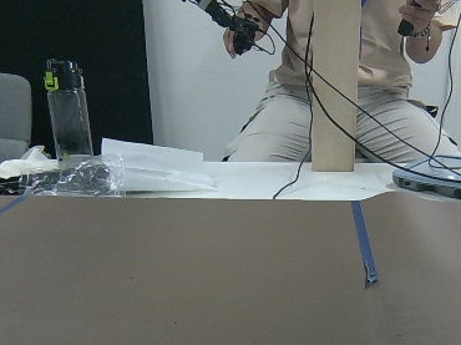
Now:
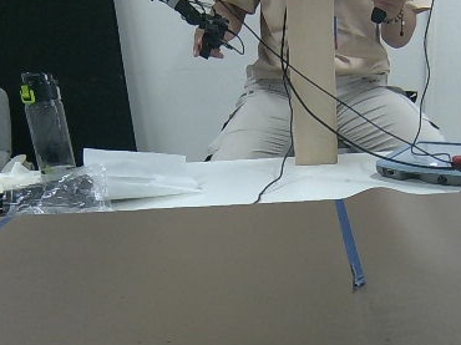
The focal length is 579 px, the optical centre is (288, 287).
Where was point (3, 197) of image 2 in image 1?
[19, 180]
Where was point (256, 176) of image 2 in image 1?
[272, 178]
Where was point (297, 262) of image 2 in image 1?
[309, 256]
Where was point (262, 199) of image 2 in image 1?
[278, 198]
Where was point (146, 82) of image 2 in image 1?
[168, 82]
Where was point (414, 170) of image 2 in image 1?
[431, 182]
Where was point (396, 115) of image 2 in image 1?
[416, 128]
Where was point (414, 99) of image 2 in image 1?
[434, 114]
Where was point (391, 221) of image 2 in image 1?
[407, 224]
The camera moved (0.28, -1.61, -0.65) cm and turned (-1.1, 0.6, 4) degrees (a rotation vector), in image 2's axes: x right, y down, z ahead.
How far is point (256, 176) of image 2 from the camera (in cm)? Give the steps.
Match in image 1: (272, 178)
Lens distortion: small
Without the rotation = (272, 178) rotated by (1.1, -0.6, -4) degrees = (258, 168)
Disparity in y = 168 - 176 = -8 px, too small to triangulate
Depth ≈ 122.1 cm
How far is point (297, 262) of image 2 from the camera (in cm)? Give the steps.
Match in image 1: (309, 256)
Lens distortion: small
Without the rotation = (309, 256) rotated by (1.1, -0.6, -4) degrees = (300, 244)
Disparity in y = 244 - 262 = -18 px
Pixels from centre = 244 - 287 = -43 px
Depth = (focal length * move down - pixels from centre * move ahead) / disparity = (579 * (-1.61) - (-43) * (-0.65)) / (-18) = (-932.19 - 27.95) / (-18) = -960.14 / (-18) = 53.3 cm
